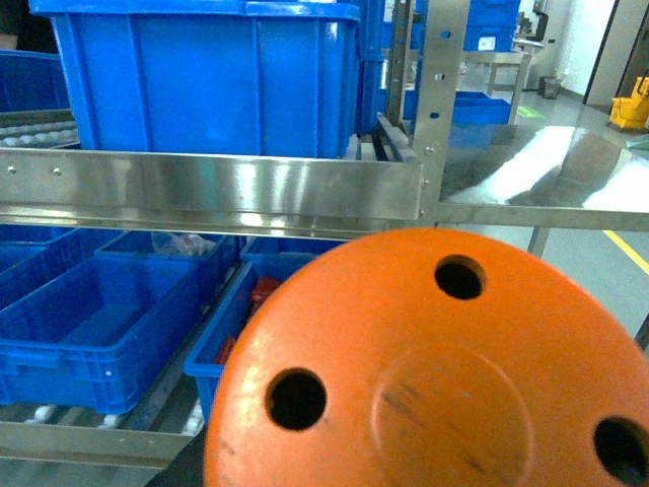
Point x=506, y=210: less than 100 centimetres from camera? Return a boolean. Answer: true
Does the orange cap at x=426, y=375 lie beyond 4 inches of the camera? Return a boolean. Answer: false
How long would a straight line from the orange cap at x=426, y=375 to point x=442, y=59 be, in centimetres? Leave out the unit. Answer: 54.7
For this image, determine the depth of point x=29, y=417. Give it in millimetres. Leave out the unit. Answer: 826
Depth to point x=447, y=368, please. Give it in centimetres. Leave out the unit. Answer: 6.7
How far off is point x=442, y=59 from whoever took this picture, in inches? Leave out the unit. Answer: 20.6
